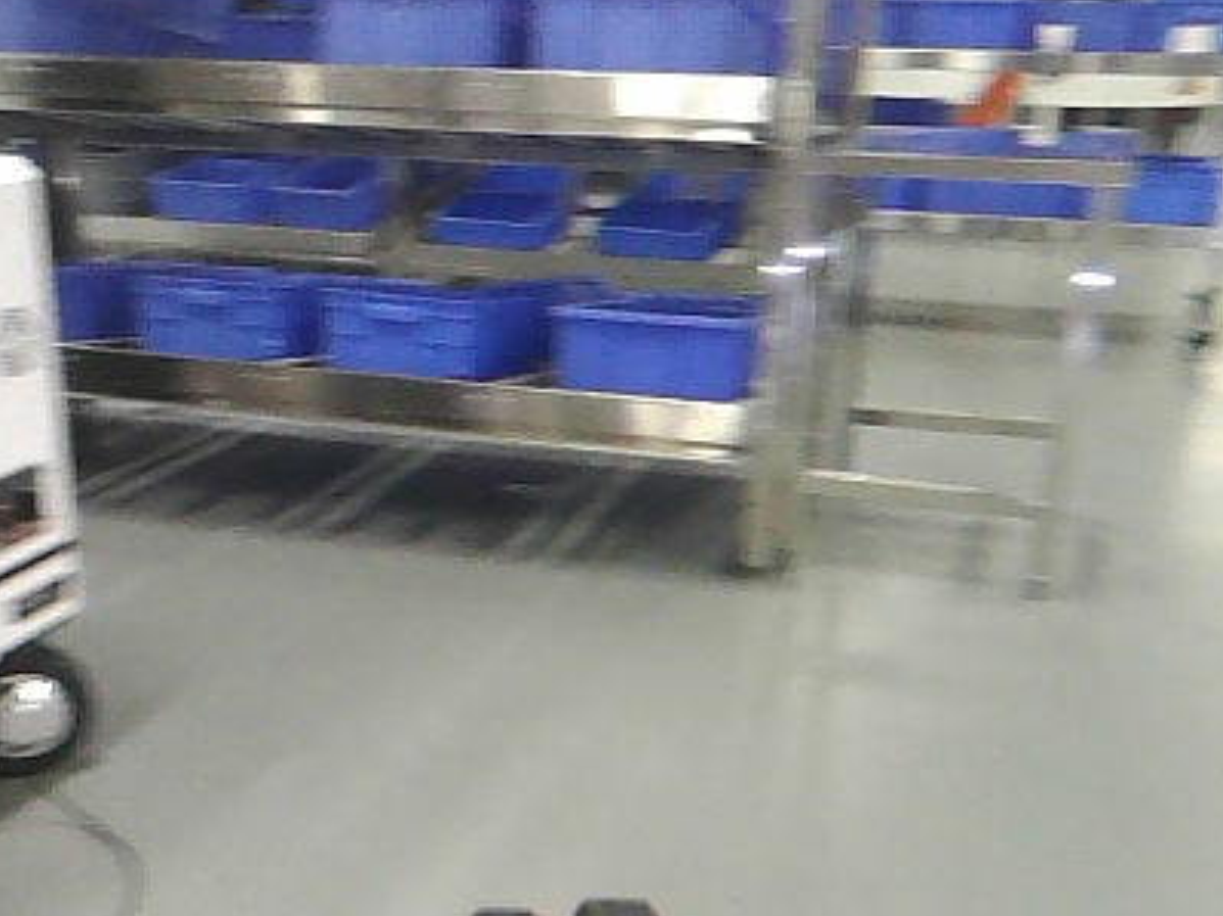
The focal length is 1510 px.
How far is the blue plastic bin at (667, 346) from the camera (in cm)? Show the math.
Real size ≈ 36.8 cm
Edge pixels: (554, 341), (756, 351)
Apparent size = √((756 - 554)² + (351 - 341)²) = 202 px
Distance from the camera = focal length · real size / apparent size = 1510 · 36.8 / 202 = 275.1 cm
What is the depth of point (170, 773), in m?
2.188
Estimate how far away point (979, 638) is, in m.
2.668
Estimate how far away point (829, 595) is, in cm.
286.0
